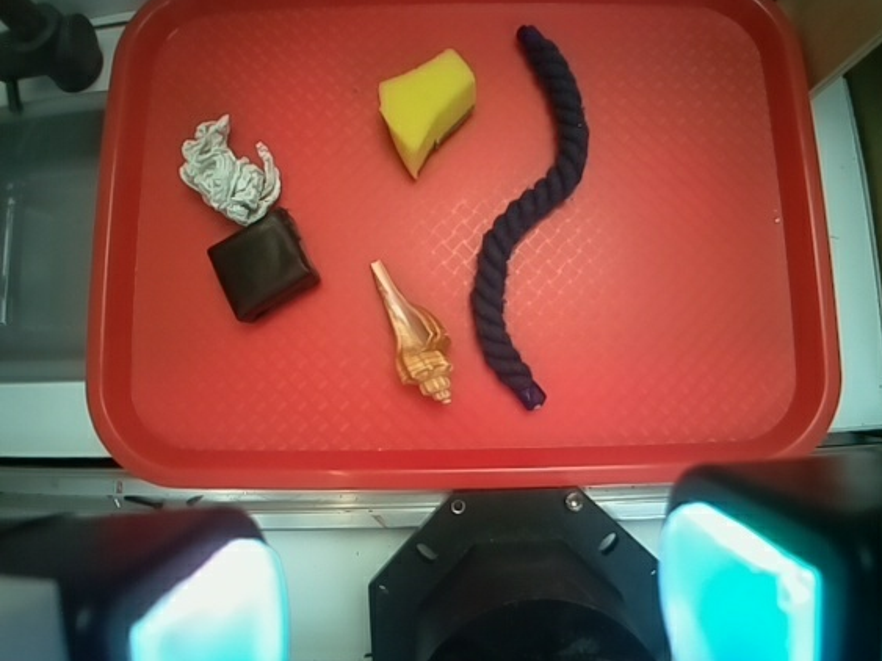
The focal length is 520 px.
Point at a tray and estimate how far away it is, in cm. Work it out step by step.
Location: (707, 403)
Opposite edges: (96, 225), (824, 225)
Size in the image = 824 − 96 = 728 px
Physical size ≈ 40.9 cm
Distance = focal length × physical size / size in the image = 520 × 40.9 / 728 = 29.2 cm
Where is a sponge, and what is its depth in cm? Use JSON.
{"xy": [426, 110], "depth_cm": 26.8}
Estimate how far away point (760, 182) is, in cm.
30.1
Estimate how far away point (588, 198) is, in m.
0.295
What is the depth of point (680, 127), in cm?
30.2
